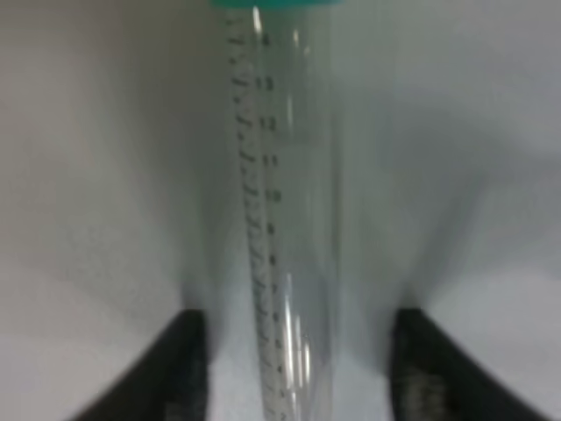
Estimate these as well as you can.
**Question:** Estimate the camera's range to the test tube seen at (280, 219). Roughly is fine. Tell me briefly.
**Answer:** 11 cm, roughly.

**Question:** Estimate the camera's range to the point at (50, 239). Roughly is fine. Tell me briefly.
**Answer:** 12 cm, roughly.

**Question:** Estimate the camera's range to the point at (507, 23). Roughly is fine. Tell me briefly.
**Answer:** 10 cm, roughly.

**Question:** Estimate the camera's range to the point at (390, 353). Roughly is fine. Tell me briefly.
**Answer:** 11 cm, roughly.

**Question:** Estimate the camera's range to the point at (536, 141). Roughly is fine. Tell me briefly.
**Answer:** 11 cm, roughly.

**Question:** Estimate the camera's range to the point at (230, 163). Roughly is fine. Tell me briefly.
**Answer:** 11 cm, roughly.

